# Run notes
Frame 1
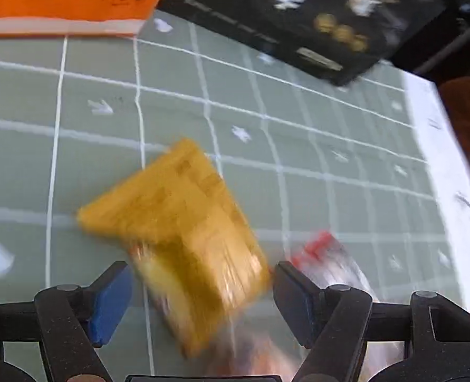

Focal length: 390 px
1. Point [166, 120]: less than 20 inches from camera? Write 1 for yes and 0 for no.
1
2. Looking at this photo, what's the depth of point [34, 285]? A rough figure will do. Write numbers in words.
six inches
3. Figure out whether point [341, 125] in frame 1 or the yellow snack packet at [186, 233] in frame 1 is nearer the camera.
the yellow snack packet at [186, 233] in frame 1
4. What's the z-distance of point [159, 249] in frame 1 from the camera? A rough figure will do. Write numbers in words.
seven inches
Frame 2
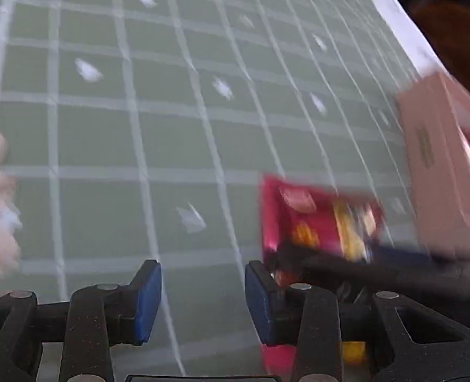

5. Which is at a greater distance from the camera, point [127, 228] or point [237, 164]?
point [237, 164]
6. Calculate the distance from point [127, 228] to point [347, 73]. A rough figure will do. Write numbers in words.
twelve inches
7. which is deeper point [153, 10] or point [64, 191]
point [153, 10]
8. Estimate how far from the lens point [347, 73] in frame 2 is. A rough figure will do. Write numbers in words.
sixteen inches
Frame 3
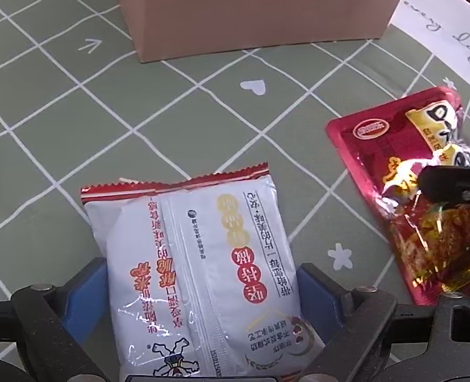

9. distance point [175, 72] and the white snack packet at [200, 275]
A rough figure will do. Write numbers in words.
five inches
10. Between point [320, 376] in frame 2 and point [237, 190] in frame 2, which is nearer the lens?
point [320, 376] in frame 2
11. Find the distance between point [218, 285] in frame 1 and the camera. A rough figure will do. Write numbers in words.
seven inches
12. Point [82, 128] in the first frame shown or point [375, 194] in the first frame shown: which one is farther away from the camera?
point [375, 194] in the first frame shown
